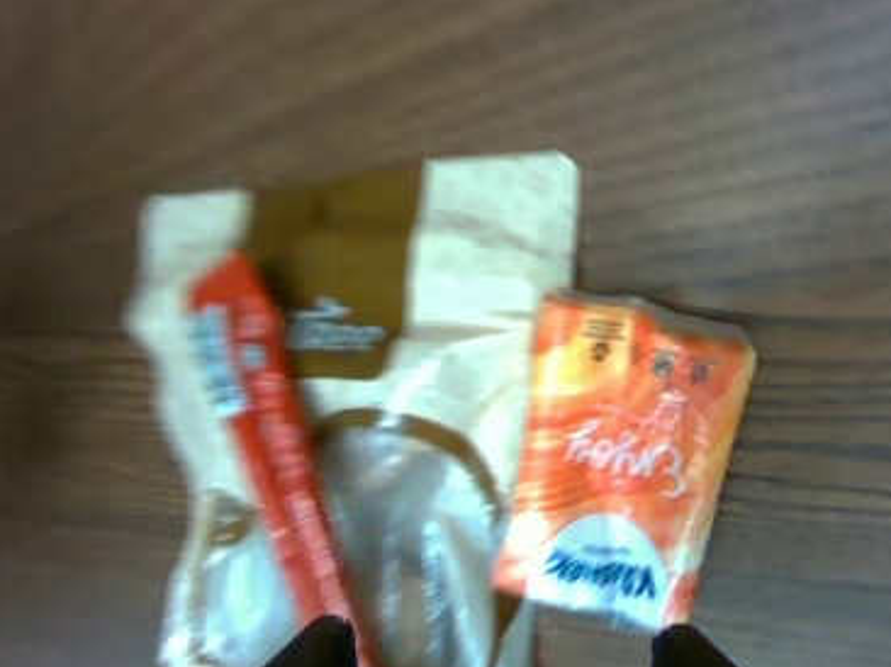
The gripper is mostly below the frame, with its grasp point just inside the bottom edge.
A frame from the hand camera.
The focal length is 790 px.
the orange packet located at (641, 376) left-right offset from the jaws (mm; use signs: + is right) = 28
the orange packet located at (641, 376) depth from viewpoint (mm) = 177
